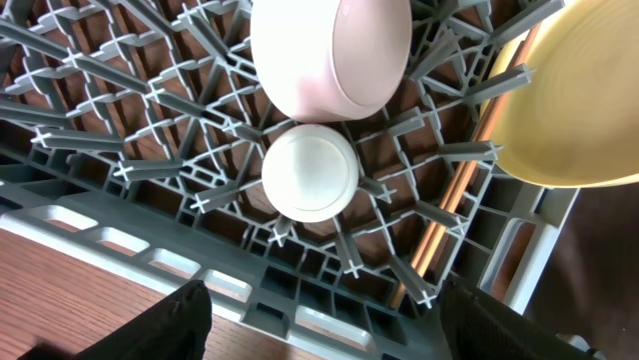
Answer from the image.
nearer of the cream cup at [311, 172] and the point at [102, 194] ... the cream cup at [311, 172]
depth margin the point at [243, 37] over the white bowl at [334, 50] ... 4.2 inches
camera depth of the point at [421, 335] ... 10.7 inches
line length the cream cup at [311, 172] to the white bowl at [334, 50] ... 2.8 inches
the point at [236, 218] distance from lens ... 11.5 inches
